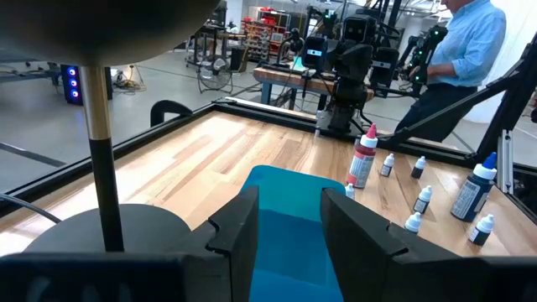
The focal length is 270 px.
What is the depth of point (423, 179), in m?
0.587
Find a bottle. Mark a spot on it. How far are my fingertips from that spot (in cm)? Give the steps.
Where the fingertips would meet: at (295, 201), depth ≈ 11.0 cm
Bottle: at (478, 184), depth ≈ 42.7 cm
Ahead = object depth - fingertip depth = 42.7 - 11.0 = 31.7 cm
Right of the fingertips ≈ 32.0 cm
Down from the fingertips ≈ 3.0 cm
Total distance = √(ahead² + right² + down²) = √(31.7² + 32.0² + 3.0²) = 45.1 cm
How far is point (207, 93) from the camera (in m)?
4.450
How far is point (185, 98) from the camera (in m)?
4.049
